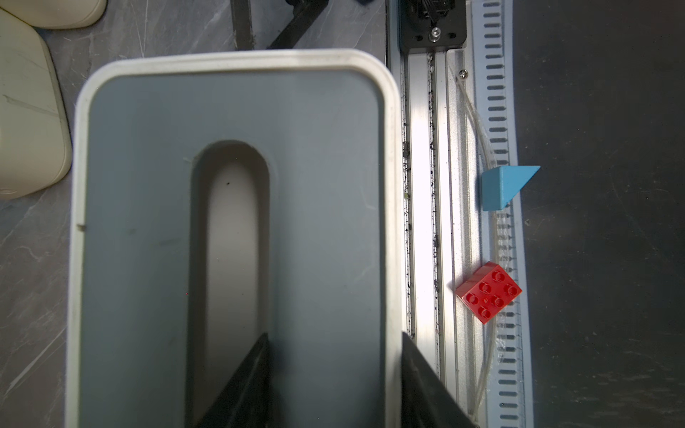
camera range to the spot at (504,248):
25.3 cm
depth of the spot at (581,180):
25.0 cm
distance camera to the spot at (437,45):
26.5 cm
